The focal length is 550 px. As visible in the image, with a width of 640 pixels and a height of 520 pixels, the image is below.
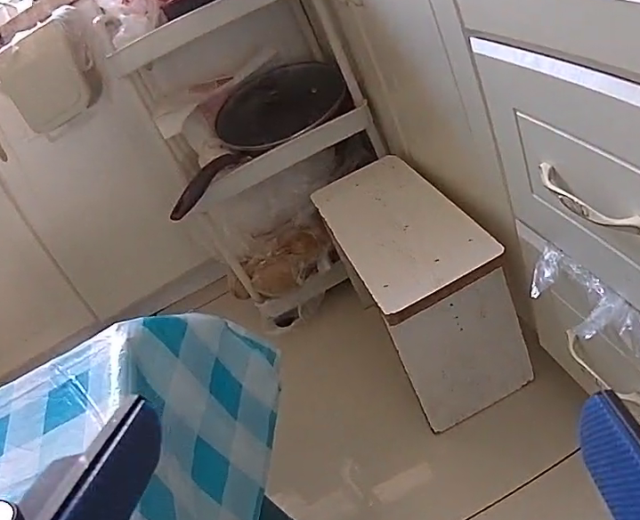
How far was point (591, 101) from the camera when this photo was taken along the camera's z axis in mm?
349

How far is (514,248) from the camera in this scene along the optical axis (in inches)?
25.66

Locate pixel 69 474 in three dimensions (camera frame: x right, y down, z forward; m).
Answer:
(-0.047, 0.039, 0.088)

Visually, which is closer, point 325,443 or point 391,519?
point 391,519

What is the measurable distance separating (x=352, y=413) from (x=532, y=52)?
0.64 metres

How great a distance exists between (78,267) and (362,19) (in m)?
0.84

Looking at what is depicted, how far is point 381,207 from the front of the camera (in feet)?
2.68

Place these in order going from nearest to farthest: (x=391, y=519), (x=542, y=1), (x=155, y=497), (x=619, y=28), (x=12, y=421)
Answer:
1. (x=619, y=28)
2. (x=542, y=1)
3. (x=155, y=497)
4. (x=12, y=421)
5. (x=391, y=519)

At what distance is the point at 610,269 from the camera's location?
438mm

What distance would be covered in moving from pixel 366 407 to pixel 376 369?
0.08 m

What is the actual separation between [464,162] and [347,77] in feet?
1.14

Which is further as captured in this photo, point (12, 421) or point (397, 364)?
point (397, 364)

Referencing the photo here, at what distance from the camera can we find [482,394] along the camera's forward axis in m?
0.75

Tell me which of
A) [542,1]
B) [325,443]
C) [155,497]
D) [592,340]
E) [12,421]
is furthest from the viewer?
[325,443]

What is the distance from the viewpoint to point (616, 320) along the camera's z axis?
0.45 meters

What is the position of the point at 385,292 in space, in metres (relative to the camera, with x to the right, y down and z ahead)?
(0.080, 0.040, 0.662)

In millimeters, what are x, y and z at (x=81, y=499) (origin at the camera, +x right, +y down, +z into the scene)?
(-42, 41, 83)

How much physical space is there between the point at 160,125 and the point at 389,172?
44.8cm

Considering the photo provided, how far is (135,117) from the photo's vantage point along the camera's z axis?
1.06 meters

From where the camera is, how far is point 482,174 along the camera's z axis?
0.64 m

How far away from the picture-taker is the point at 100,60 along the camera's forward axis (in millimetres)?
967

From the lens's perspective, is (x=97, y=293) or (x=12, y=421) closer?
(x=12, y=421)

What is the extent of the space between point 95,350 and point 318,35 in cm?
78.8
